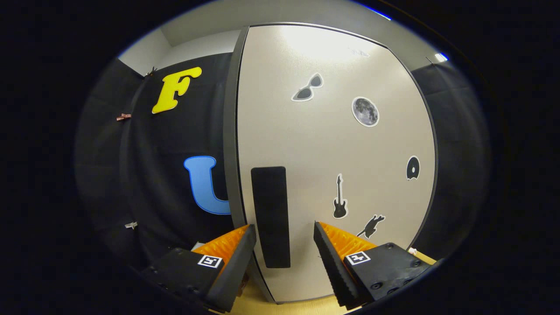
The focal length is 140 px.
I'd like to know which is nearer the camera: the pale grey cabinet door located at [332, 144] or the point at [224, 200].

pale grey cabinet door located at [332, 144]

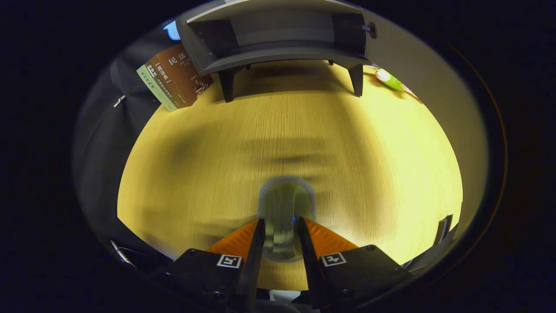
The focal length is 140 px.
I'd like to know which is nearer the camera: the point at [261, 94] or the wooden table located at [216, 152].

wooden table located at [216, 152]

